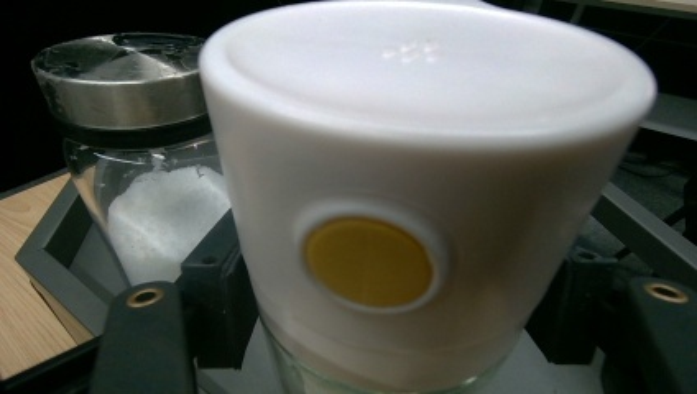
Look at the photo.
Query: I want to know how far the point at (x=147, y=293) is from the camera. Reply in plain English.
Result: I'd say 2.6 inches.
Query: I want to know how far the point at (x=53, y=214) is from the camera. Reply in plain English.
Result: I'd say 6.1 inches.
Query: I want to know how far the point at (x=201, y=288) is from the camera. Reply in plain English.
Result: I'd say 2.7 inches.
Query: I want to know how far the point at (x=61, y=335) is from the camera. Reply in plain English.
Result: I'd say 9.2 inches.
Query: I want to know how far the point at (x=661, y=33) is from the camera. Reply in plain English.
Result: I'd say 55.8 inches.
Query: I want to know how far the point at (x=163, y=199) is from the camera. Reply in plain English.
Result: I'd say 4.4 inches.
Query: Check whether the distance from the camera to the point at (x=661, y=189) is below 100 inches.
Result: Yes.
